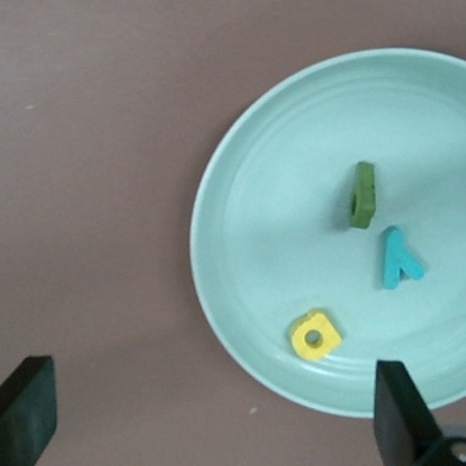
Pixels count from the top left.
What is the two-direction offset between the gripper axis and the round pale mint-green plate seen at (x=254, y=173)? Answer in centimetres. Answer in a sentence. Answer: Shift 1.1 centimeters right and 4.5 centimeters up.
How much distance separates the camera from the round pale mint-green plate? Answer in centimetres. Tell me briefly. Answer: Looks like 28.7 centimeters.
